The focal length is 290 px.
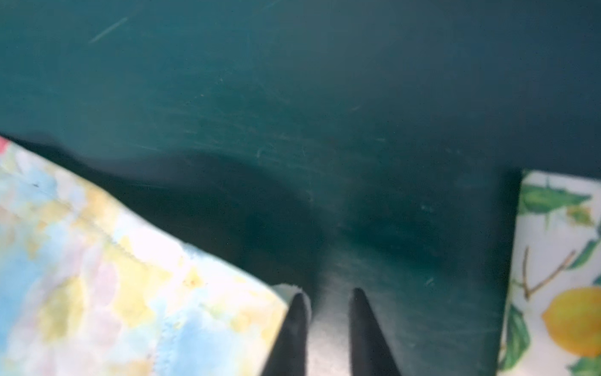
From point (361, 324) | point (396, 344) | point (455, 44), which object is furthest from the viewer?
point (396, 344)

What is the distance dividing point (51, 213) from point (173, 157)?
5.7 cm

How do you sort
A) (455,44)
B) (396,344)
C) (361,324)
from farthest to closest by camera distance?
(396,344)
(455,44)
(361,324)

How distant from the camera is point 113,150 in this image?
15.0cm

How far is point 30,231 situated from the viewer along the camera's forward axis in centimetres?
14.5

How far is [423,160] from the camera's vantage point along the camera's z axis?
11.0 centimetres

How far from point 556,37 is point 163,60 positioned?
0.17m

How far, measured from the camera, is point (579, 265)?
0.285ft

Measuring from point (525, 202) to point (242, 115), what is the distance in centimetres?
11.4

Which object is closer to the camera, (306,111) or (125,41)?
(306,111)

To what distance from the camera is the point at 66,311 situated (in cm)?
14.0

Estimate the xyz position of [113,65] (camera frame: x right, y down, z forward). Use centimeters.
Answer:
(-9.4, -5.8, 14.5)

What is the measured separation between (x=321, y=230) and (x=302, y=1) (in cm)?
9.2

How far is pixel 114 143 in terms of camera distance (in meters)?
0.15

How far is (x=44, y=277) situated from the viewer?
0.14m

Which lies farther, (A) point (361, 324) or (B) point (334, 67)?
(B) point (334, 67)

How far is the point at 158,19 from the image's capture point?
5.31 inches

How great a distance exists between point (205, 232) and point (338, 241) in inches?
2.46

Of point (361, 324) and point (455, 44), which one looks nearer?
point (361, 324)

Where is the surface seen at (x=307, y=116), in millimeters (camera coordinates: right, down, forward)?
(3, -29, 120)

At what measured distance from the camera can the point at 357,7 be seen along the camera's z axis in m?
0.11

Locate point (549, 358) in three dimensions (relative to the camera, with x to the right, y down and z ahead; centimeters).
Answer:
(7.9, 5.0, 9.3)

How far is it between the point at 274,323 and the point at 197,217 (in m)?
0.06
